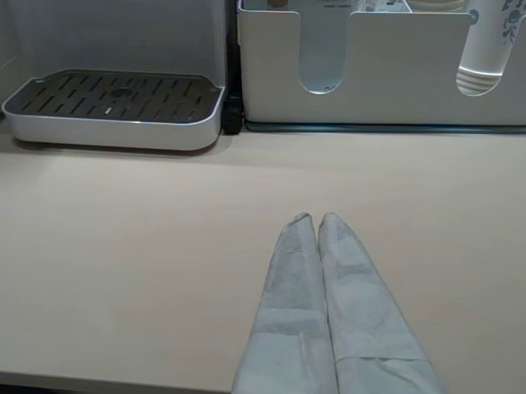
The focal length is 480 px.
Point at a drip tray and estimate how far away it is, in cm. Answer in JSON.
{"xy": [120, 109], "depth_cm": 42.6}
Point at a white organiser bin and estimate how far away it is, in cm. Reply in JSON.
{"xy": [398, 89], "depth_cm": 43.5}
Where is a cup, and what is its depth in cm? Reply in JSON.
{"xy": [507, 4], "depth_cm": 39.5}
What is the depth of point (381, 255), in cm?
33.9
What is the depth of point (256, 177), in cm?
40.3
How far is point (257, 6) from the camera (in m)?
0.399
